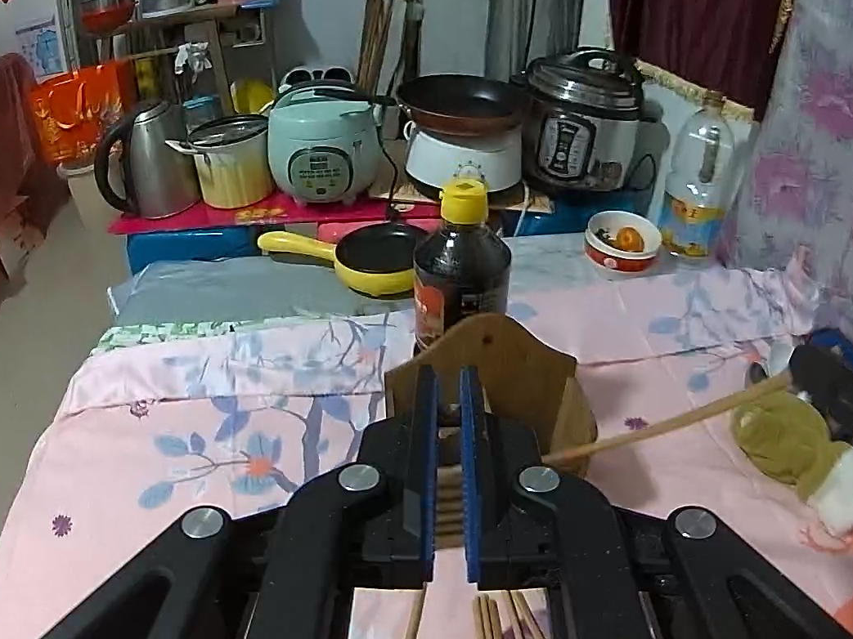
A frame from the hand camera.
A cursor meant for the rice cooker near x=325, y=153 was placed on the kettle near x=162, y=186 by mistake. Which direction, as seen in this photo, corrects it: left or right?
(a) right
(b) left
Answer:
a
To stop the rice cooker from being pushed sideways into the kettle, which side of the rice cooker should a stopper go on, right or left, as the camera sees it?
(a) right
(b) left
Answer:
b
